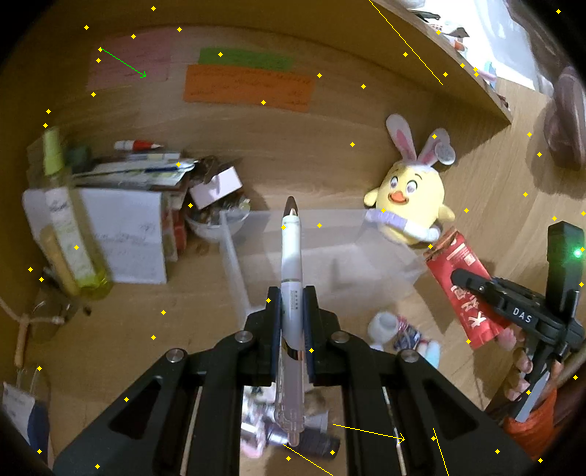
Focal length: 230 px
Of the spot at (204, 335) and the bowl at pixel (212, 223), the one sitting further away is the bowl at pixel (212, 223).
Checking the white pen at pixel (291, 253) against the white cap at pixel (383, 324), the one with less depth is the white pen.
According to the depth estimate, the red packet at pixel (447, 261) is 20.8 cm from the camera.
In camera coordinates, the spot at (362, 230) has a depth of 40.6 cm.
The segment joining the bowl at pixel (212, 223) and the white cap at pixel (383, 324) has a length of 26.7 cm.
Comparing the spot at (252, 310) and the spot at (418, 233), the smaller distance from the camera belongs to the spot at (252, 310).
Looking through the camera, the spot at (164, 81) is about 23.7 cm away.
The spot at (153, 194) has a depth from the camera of 19.7 cm.
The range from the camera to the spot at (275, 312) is 9.5 cm.
